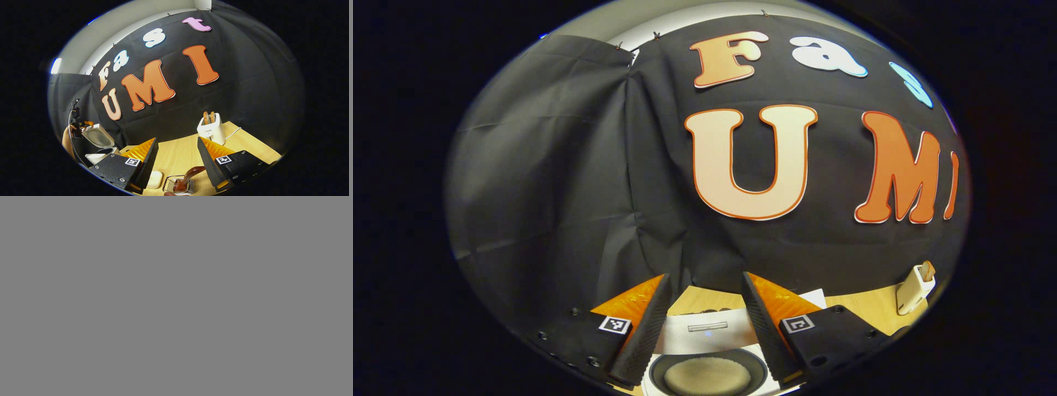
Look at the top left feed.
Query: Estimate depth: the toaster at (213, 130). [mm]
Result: approx. 349 mm
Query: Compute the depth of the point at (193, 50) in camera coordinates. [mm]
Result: approx. 480 mm
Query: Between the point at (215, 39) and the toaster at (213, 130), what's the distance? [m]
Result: approx. 0.675 m
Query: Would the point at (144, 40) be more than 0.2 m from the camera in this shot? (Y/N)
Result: Y
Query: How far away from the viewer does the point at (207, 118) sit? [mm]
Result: approx. 432 mm
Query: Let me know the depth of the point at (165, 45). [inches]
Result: approx. 19.9 in
